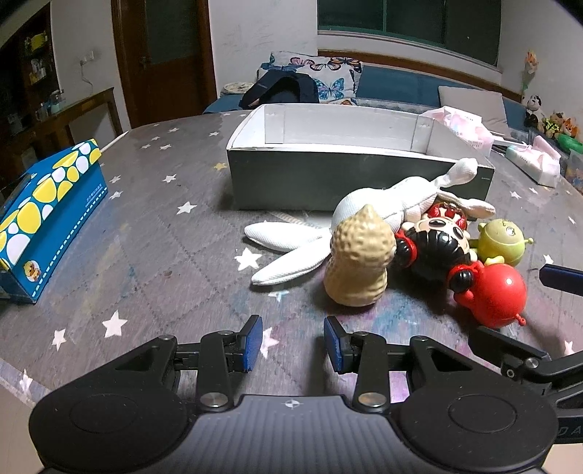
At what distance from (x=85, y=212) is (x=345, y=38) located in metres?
2.462

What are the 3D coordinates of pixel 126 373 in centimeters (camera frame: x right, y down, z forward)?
(-4.9, 3.4, 6.3)

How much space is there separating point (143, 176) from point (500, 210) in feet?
1.730

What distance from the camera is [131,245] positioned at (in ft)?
0.814

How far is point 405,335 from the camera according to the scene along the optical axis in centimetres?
17.4

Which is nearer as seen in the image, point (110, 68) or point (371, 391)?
point (371, 391)

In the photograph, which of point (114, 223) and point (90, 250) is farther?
point (114, 223)

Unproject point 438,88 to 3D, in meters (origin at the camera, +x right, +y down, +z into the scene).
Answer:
(1.082, -1.262, 1.524)

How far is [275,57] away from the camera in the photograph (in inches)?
56.56

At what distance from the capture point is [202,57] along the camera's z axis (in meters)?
1.606

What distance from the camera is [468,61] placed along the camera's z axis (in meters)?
1.726

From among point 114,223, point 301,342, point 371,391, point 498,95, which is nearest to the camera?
point 371,391

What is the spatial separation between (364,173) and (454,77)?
2488 mm

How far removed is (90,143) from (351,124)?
1.275ft

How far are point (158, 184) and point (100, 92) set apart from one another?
2.245 m

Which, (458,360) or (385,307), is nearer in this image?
(458,360)

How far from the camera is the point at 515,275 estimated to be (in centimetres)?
14.8

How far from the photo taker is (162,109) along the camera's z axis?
1.997m

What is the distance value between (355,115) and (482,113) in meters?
1.890

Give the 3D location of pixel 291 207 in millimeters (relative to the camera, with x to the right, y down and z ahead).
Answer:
(-2, -51, 274)

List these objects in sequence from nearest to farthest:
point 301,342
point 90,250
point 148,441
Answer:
1. point 148,441
2. point 301,342
3. point 90,250

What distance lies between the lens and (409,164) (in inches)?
8.86

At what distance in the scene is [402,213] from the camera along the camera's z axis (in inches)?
8.22
